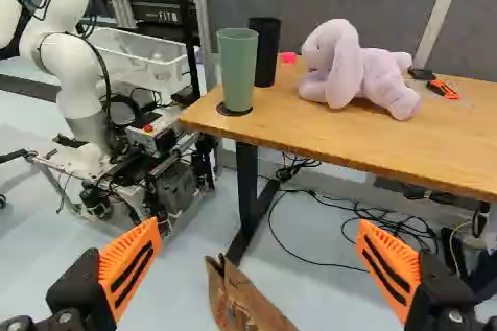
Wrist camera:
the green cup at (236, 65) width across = 3.0 inches
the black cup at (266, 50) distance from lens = 25.5 inches
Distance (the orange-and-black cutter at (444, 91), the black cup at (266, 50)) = 20.2 inches
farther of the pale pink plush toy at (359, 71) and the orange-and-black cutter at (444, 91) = the orange-and-black cutter
